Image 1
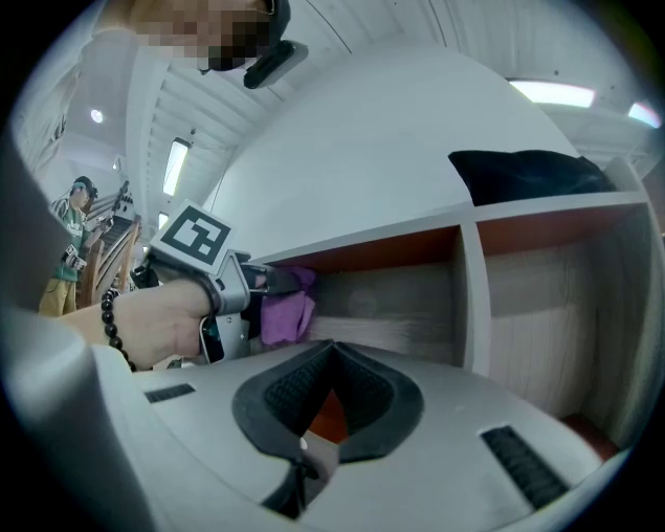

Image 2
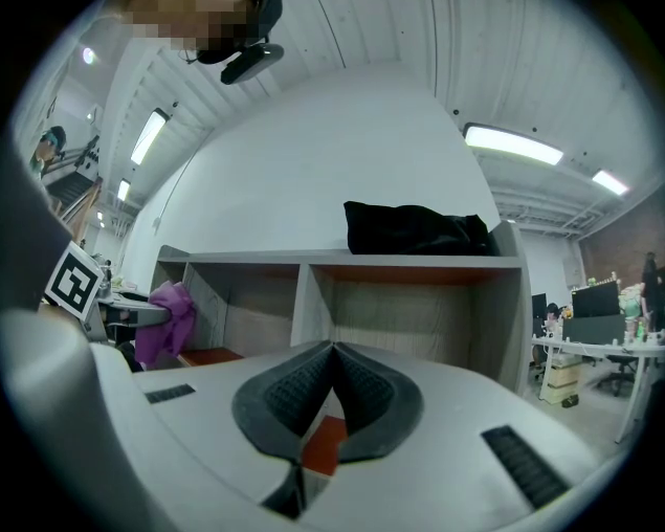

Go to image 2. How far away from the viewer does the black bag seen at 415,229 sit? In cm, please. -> 20.2
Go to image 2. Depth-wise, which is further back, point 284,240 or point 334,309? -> point 284,240
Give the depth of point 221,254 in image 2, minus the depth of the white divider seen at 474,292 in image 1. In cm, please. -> 35.9
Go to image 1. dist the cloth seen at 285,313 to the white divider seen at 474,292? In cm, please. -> 21.4
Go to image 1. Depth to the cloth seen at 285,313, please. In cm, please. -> 21.4
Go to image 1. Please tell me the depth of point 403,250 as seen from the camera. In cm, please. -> 15.8
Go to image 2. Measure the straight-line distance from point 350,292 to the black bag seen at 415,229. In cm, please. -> 15.9
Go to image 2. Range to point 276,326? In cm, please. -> 32.7
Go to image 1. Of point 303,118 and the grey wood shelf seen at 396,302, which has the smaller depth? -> grey wood shelf seen at 396,302
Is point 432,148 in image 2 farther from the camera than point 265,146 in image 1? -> No
